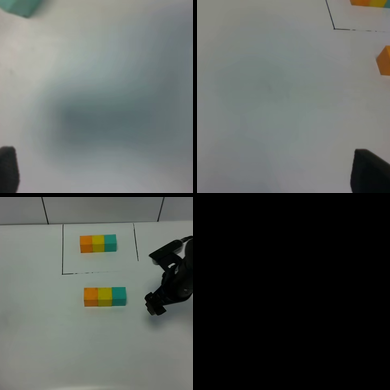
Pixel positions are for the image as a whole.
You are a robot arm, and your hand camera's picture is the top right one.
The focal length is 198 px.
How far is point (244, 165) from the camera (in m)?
0.282
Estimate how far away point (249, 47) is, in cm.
40.4
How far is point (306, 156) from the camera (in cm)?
29.2
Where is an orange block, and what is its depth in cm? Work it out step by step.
Position in the image: (386, 60)
Endpoints: (385, 46), (385, 75)
Size in pixels = 75 - 46 = 29 px
Physical size ≈ 5.5 cm
Depth = focal length · physical size / size in pixels = 198 · 5.5 / 29 = 37.6 cm
